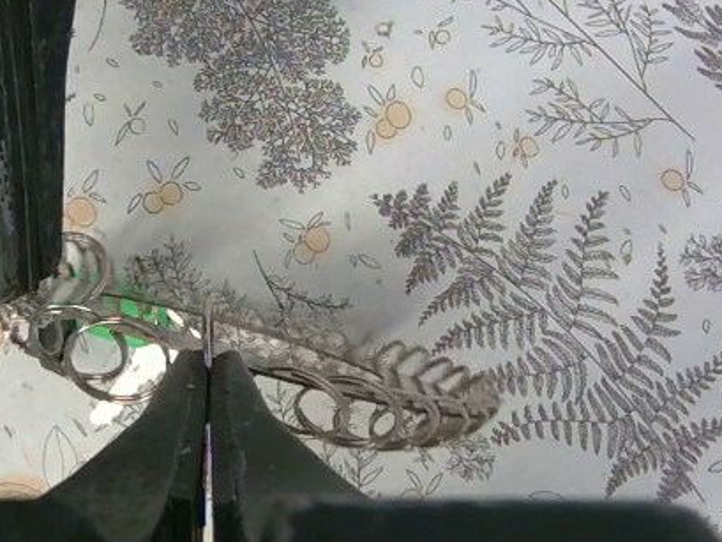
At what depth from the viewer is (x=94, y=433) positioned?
0.282 metres

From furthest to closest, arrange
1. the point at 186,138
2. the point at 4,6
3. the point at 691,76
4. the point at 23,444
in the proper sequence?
the point at 691,76, the point at 186,138, the point at 23,444, the point at 4,6

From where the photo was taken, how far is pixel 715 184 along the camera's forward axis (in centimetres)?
32.5

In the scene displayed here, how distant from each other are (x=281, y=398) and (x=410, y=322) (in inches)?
2.26

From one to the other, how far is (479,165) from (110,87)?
152 millimetres

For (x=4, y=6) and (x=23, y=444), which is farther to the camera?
(x=23, y=444)

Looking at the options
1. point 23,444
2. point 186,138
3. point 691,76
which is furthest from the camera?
point 691,76

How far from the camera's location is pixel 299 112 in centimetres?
30.9

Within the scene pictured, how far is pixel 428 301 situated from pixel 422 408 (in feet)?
0.135

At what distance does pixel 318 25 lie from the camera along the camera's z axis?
315 mm

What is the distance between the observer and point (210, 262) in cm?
29.7

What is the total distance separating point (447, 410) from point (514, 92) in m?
0.129

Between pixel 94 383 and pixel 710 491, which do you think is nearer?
pixel 94 383

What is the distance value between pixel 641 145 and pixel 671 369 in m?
0.087

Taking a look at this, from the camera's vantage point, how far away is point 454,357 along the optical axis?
0.994 ft

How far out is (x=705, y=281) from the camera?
319 mm

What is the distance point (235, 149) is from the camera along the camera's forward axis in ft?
0.998

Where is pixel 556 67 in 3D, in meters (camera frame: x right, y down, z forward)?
(0.076, -0.081, 0.324)

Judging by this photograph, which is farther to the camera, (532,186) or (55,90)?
(532,186)

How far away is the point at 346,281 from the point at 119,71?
0.417 feet

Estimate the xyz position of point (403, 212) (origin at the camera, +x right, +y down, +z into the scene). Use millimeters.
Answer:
(15, -23, 309)

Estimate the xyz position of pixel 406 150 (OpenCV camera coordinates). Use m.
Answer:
(0.017, -0.048, 0.312)

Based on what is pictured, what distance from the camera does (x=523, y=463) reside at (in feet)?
0.985
